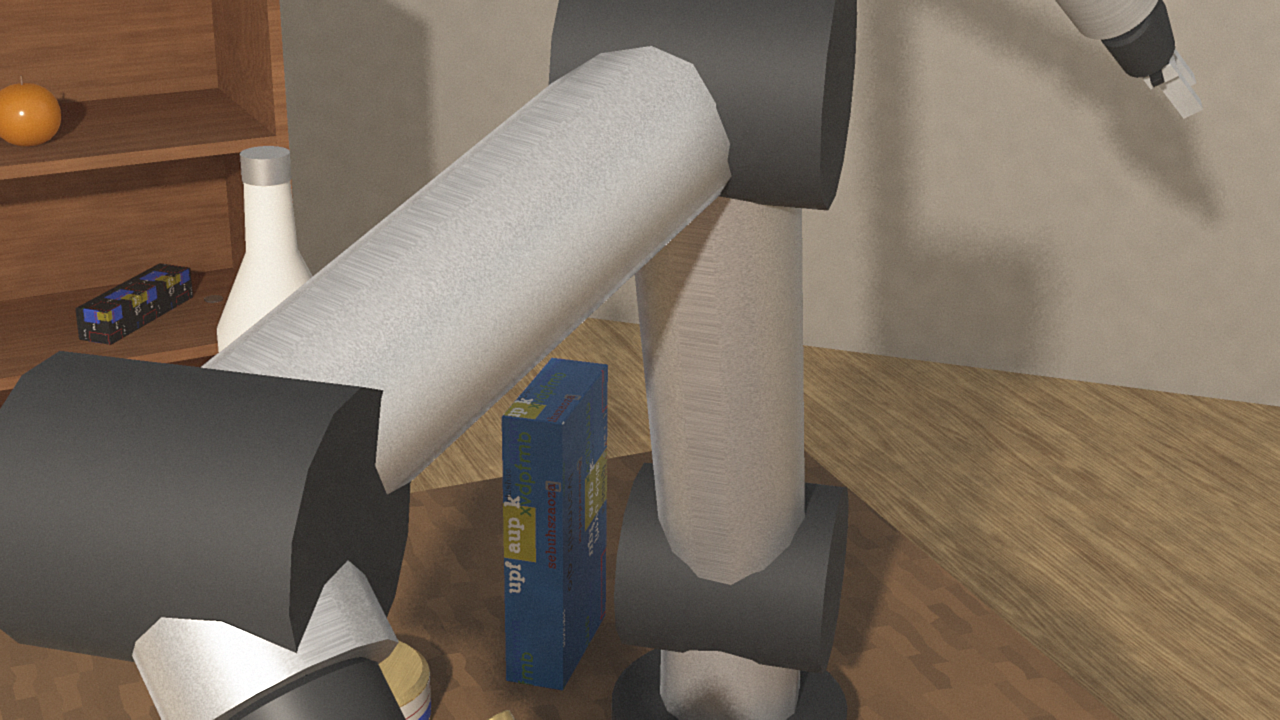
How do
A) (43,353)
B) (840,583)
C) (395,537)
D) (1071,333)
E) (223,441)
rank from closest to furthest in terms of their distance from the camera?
(223,441) < (395,537) < (840,583) < (43,353) < (1071,333)

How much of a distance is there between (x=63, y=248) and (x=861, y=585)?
4.515ft

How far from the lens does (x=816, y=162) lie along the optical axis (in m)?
0.68

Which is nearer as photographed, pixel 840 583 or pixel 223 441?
pixel 223 441

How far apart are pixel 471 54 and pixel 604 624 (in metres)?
2.43

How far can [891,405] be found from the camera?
3140 millimetres

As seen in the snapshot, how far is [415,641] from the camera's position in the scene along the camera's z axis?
1.09 m

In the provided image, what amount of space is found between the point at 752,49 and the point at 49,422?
300 mm

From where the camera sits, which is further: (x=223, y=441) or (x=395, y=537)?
(x=395, y=537)

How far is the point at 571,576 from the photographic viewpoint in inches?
40.50

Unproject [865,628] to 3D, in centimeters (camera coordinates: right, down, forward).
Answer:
(14.8, 17.7, 111.4)

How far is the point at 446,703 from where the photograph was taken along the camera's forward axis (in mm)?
1027

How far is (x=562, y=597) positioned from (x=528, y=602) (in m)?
0.02

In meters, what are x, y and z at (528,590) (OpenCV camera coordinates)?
(-0.067, 0.139, 1.020)

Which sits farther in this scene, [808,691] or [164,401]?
[808,691]

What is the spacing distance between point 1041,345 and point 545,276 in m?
2.75

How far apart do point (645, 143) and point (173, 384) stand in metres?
0.20

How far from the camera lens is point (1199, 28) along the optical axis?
2962 millimetres

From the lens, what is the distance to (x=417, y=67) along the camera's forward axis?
3.44 m

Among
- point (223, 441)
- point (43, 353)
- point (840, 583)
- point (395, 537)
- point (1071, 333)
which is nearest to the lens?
point (223, 441)

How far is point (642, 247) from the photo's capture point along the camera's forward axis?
26.14 inches

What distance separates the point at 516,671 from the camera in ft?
3.43

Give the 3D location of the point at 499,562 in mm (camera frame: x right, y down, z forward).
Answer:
(-98, 142, 1187)
